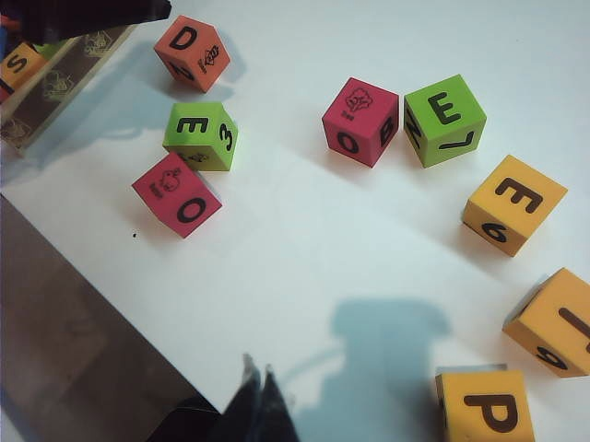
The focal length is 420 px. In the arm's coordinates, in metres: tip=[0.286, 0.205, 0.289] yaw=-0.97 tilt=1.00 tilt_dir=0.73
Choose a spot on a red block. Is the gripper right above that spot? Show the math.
Red block: pixel (178, 193)
Going straight down, the gripper lands at: (356, 409)
Offset right in the image ≈ -0.150 m
Offset up in the image ≈ 0.174 m
Image right, in the arm's axes = (cos(yaw), sin(yaw)) = (cos(-0.97), sin(-0.97)) = (0.565, -0.825)
Image up, in the arm's axes = (-sin(yaw), cos(yaw)) = (0.825, 0.565)
Move = offset right * image right + offset up * image up = -0.150 * (0.565, -0.825) + 0.174 * (0.825, 0.565) = (0.059, 0.222) m
Goal = tip + move = (0.286, 0.205) + (0.059, 0.222) = (0.345, 0.427) m
Distance to move = sqrt(0.059^2 + 0.222^2) = 0.230 m
Lined up (within 0.02 m)? 0.230 >= 0.02, so no
